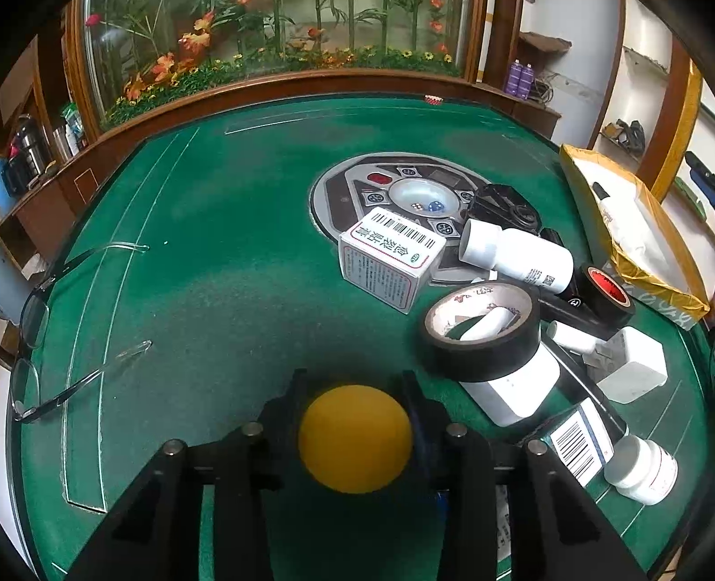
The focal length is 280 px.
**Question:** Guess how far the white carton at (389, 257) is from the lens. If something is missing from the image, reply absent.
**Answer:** Somewhere near 13.4 cm.

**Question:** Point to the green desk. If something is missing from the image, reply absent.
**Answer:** (213, 286)

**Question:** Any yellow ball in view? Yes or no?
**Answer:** yes

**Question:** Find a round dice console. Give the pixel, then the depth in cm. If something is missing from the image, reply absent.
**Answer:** (411, 198), 23.0 cm

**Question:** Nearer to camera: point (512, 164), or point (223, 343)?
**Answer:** Point (223, 343), I think.

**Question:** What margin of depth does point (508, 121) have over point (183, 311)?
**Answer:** The gap is 33.8 cm.

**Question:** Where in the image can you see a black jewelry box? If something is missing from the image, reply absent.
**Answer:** absent

